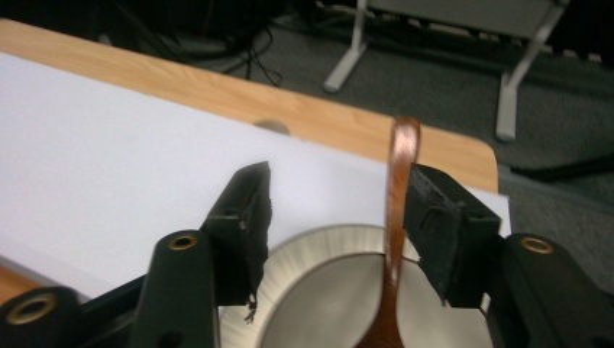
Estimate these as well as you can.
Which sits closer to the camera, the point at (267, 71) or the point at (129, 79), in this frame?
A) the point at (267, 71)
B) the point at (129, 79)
B
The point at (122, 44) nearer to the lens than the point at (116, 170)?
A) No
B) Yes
A
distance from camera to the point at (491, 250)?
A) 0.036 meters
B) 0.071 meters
B
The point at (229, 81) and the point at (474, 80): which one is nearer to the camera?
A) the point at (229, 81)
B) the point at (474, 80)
A
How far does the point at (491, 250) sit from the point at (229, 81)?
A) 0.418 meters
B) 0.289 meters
A
